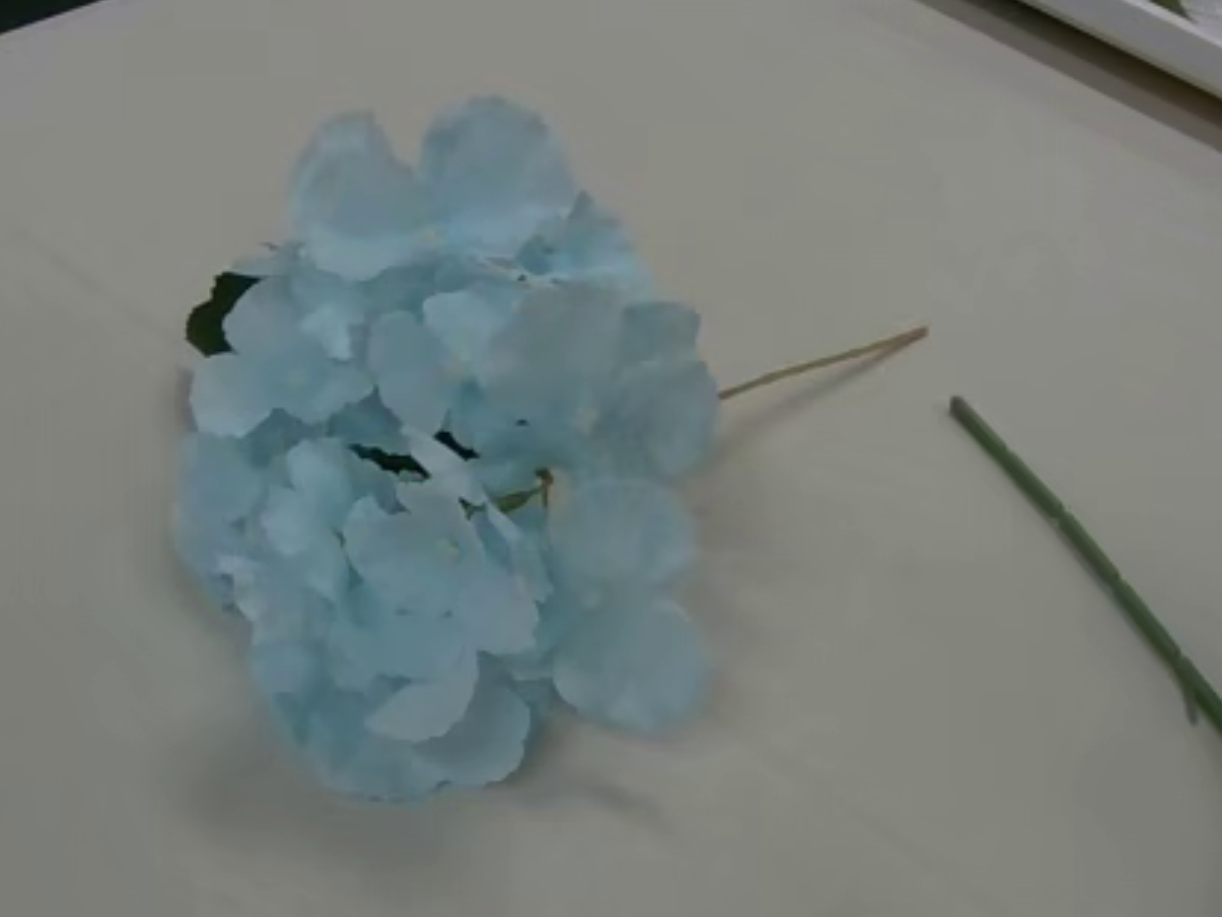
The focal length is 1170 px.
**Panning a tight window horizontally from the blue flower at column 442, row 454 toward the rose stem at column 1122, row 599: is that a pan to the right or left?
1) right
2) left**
1)

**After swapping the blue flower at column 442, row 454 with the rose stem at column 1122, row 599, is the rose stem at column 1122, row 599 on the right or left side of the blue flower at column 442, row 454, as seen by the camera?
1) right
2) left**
2)

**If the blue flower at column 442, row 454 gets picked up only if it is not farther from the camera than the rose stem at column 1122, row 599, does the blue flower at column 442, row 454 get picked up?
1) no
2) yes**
2)

